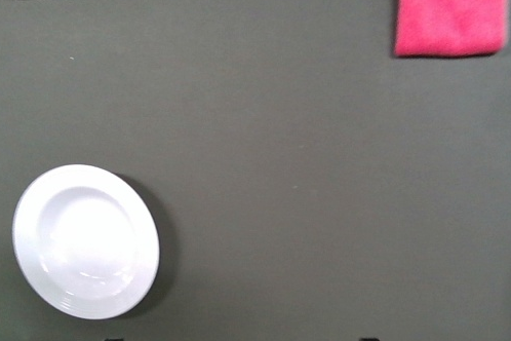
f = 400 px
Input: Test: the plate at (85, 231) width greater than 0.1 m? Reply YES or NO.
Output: YES
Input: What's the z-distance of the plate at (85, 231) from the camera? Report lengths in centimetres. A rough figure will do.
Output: 58 cm
